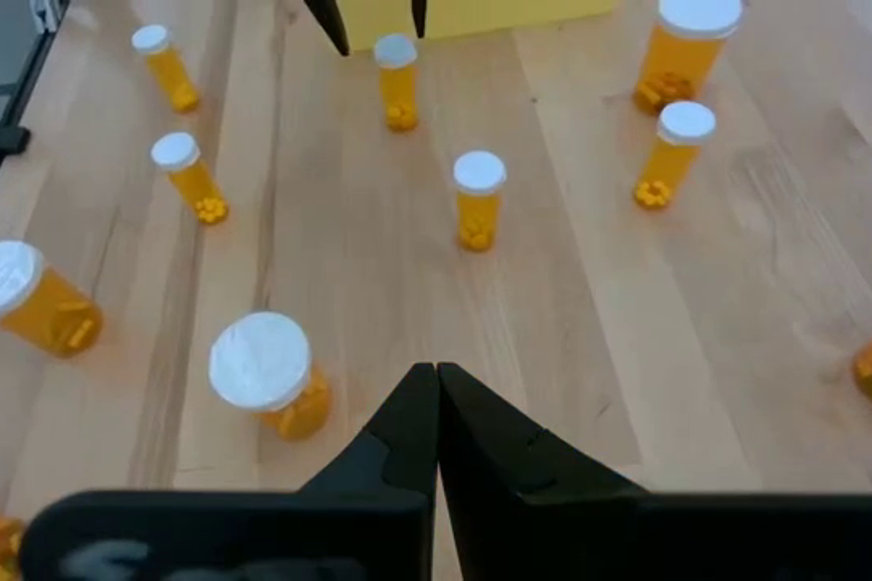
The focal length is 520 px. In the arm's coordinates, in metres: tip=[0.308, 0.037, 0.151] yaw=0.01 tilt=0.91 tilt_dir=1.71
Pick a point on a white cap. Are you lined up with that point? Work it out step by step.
White cap: at (0, 273)
Going straight down, the gripper lands at: (460, 506)
Error right in the picture ≈ -0.228 m
Error up in the picture ≈ 0.106 m
Picture right, in the arm's axes = (cos(yaw), sin(yaw)) = (cos(0.01), sin(0.01)) = (1.000, 0.010)
Picture up, in the arm's axes = (-sin(yaw), cos(yaw)) = (-0.010, 1.000)
Move = error right × picture right + error up × picture up = -0.228 × (1.000, 0.010) + 0.106 × (-0.010, 1.000) = (-0.229, 0.104) m
Goal = tip + move = (0.308, 0.037) + (-0.229, 0.104) = (0.079, 0.141) m
Distance to move = √((-0.229)² + 0.104²) = 0.252 m
Lined up (within 0.02 m)? 0.252 ≥ 0.02, so no
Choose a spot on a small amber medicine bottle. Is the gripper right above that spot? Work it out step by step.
Small amber medicine bottle: at (267, 376)
Going straight down, the gripper lands at: (460, 506)
Error right in the picture ≈ -0.076 m
Error up in the picture ≈ 0.043 m
Picture right, in the arm's axes = (cos(yaw), sin(yaw)) = (cos(0.01), sin(0.01)) = (1.000, 0.010)
Picture up, in the arm's axes = (-sin(yaw), cos(yaw)) = (-0.010, 1.000)
Move = error right × picture right + error up × picture up = -0.076 × (1.000, 0.010) + 0.043 × (-0.010, 1.000) = (-0.076, 0.042) m
Goal = tip + move = (0.308, 0.037) + (-0.076, 0.042) = (0.232, 0.079) m
Distance to move = √((-0.076)² + 0.042²) = 0.087 m
Lined up (within 0.02 m)? 0.087 ≥ 0.02, so no
